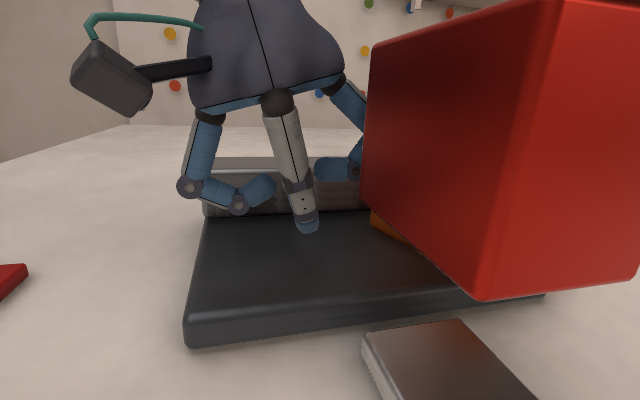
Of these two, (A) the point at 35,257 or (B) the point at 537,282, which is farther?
(A) the point at 35,257

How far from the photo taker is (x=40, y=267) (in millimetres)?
308

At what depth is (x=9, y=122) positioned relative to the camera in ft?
6.51

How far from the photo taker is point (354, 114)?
0.708 feet

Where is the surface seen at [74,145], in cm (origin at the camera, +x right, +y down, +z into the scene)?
(-71.0, -15.8, 90.6)

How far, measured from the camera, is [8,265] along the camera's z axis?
0.28m

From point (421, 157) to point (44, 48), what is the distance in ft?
8.63

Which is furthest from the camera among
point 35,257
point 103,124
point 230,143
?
point 103,124

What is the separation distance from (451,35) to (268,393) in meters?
0.21

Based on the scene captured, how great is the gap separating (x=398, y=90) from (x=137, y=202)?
0.47 m

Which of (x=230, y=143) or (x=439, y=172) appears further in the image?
(x=230, y=143)

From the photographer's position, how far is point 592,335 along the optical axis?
0.25 metres

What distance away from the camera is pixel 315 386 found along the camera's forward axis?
0.647 feet

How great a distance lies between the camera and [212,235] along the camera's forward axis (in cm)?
32.5

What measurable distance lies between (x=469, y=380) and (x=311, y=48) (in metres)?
0.21

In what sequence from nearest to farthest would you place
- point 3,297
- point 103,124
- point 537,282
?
point 537,282
point 3,297
point 103,124

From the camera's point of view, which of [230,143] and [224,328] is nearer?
[224,328]

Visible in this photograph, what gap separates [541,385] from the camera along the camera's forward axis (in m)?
0.21

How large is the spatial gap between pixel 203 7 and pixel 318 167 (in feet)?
0.38

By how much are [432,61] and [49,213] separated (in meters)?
0.53

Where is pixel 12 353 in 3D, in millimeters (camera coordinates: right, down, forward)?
(-206, 103, 210)

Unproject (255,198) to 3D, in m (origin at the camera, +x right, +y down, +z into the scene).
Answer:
(-0.046, -0.001, 0.222)

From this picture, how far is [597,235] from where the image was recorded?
114 millimetres
